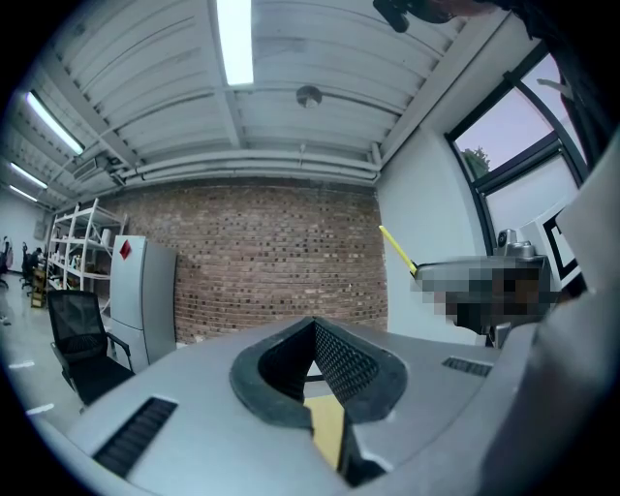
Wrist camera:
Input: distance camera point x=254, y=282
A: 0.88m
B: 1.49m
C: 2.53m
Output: B: 1.49m
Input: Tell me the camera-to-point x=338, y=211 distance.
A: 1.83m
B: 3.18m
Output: A: 1.83m
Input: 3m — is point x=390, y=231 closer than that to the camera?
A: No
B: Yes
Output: B: Yes
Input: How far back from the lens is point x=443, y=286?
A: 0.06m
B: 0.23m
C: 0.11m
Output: C: 0.11m
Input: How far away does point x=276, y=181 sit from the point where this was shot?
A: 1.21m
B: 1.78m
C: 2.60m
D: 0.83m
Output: B: 1.78m
